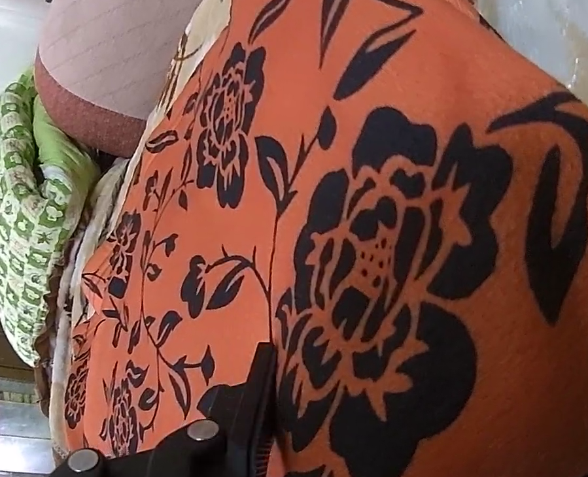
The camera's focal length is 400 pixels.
### does pixel (102, 387) sit further than 5 in away from the lens
(yes/no)
Yes

### does pixel (56, 289) sit further than 40 in away from the lens
(yes/no)
No

### does pixel (479, 48) sit further than 1 in away from the lens
(yes/no)
Yes

### does pixel (332, 357) sit further than 8.9 in away from the lens
(yes/no)
No

